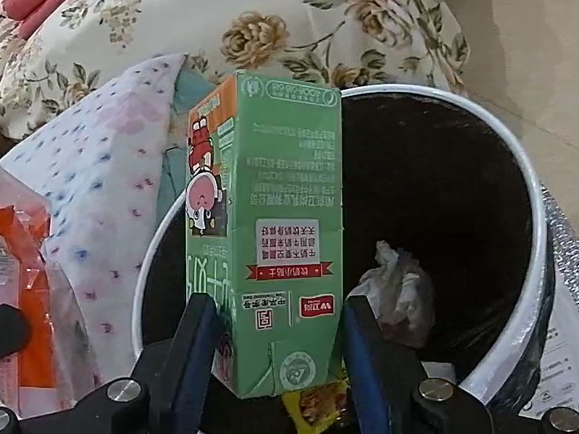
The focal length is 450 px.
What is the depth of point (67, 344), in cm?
15.7
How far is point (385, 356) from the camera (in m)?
0.092
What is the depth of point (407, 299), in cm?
27.0
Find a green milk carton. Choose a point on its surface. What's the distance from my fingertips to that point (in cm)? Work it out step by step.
Where the fingertips would meet: pixel (278, 314), depth ≈ 12.9 cm
Green milk carton: pixel (266, 230), depth ≈ 11.1 cm
Forward = object depth − fingertip depth = 11.1 − 12.9 = -1.8 cm
Right of the fingertips ≈ -0.3 cm
Down from the fingertips ≈ -2.7 cm
Straight-line distance = √(forward² + right² + down²) = √((-1.8)² + (-0.3)² + (-2.7)²) = 3.3 cm
